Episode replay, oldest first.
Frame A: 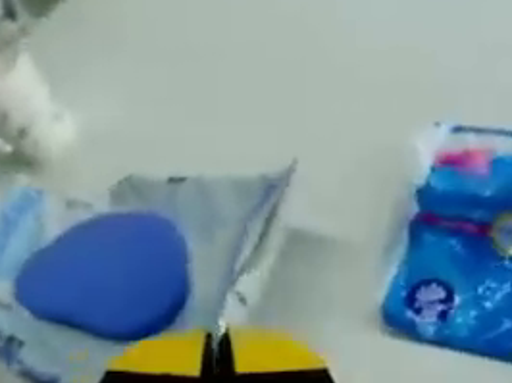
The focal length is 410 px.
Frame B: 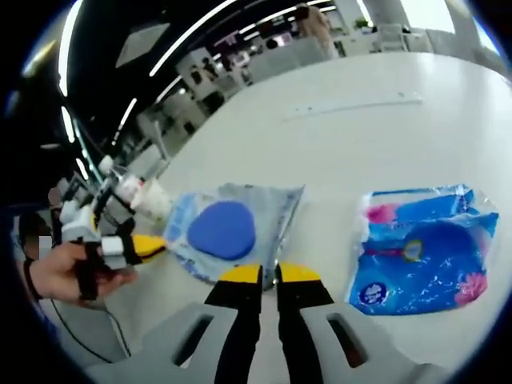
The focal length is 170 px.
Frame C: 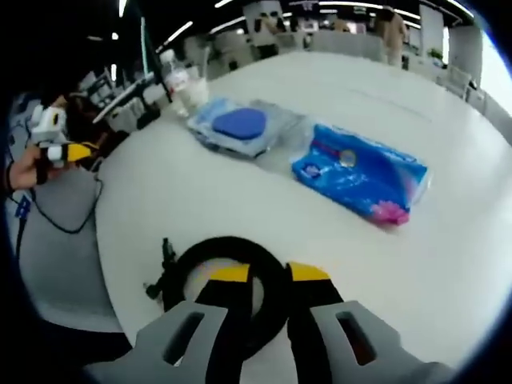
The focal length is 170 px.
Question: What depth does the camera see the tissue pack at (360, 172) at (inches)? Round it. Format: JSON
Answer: {"estimate_in": 6}

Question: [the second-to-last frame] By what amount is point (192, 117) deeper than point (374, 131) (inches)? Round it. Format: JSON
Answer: {"estimate_in": 139}

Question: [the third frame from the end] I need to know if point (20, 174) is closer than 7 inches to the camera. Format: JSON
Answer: {"estimate": false}

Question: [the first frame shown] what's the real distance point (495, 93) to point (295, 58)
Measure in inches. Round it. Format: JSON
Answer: {"estimate_in": 5}

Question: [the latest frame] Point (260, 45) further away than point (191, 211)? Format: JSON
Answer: {"estimate": true}

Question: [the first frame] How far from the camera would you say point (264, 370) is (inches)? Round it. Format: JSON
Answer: {"estimate_in": 3}

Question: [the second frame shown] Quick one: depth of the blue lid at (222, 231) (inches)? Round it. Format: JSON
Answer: {"estimate_in": 7}

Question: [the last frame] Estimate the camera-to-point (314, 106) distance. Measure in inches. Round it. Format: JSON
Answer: {"estimate_in": 10}

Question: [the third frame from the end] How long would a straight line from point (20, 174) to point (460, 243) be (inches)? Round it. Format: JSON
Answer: {"estimate_in": 13}

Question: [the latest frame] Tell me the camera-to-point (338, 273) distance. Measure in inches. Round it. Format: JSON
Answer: {"estimate_in": 4}

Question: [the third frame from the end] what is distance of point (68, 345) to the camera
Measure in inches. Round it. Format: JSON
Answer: {"estimate_in": 7}

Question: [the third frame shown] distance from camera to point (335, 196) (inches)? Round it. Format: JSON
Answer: {"estimate_in": 6}

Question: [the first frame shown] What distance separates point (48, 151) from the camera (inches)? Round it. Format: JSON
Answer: {"estimate_in": 12}

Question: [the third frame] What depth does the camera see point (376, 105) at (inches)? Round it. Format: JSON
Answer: {"estimate_in": 10}

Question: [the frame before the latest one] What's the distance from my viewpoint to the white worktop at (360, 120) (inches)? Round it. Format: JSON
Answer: {"estimate_in": 9}

